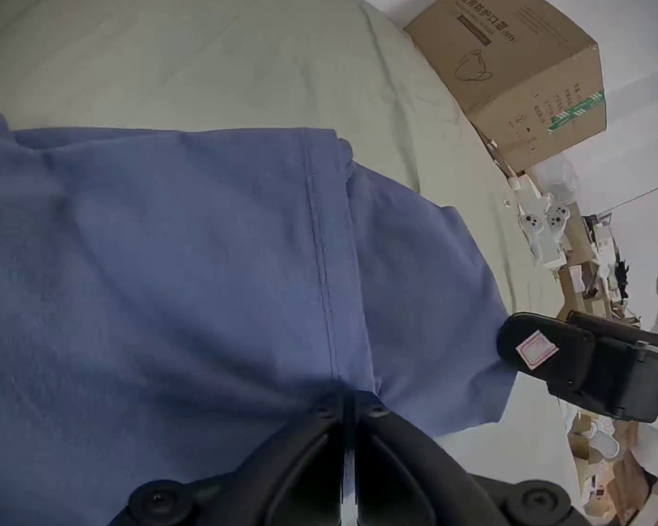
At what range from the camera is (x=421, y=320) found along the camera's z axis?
0.140 meters

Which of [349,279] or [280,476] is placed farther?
[349,279]

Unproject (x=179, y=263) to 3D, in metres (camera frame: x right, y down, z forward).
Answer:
(-0.056, -0.001, 0.092)

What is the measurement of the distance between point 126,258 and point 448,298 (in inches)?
6.45

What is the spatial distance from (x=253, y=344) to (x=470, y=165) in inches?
18.30

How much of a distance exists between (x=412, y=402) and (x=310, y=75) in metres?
0.277

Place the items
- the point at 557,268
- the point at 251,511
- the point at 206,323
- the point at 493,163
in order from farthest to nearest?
the point at 557,268
the point at 493,163
the point at 206,323
the point at 251,511

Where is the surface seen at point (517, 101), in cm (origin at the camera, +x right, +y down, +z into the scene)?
(53.3, -48.9, 55.9)

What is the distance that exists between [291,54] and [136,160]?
205 millimetres

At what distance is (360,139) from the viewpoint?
218mm

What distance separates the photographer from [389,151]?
24.0cm

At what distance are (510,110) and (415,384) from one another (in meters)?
0.864

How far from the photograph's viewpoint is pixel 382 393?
122 mm

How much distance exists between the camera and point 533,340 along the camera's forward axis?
4.68 inches

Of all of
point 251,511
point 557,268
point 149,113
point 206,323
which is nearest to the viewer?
point 251,511

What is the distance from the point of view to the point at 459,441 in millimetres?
164

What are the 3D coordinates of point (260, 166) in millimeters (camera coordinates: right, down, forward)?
(-31, -43, 111)

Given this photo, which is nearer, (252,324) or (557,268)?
(252,324)

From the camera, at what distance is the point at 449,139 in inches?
15.33

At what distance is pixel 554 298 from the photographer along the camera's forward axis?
1.890 ft

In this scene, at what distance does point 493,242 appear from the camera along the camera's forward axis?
1.110 ft

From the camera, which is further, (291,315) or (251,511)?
(291,315)

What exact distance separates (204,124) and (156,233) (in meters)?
0.082
